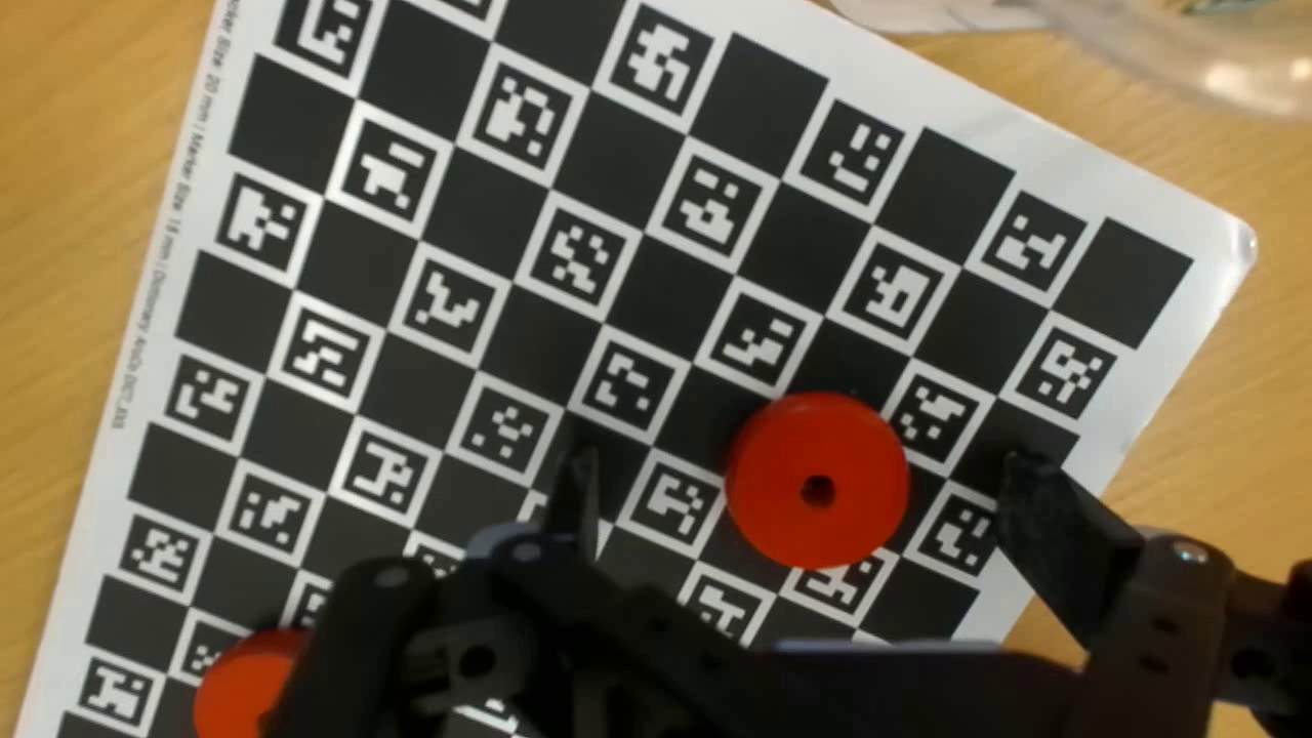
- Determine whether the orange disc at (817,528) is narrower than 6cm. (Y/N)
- Y.
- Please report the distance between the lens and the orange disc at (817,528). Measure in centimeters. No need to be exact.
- 15cm or so.
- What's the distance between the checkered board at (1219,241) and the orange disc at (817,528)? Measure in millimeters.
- 96mm
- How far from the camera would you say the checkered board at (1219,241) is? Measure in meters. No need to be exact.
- It's 0.15m away.
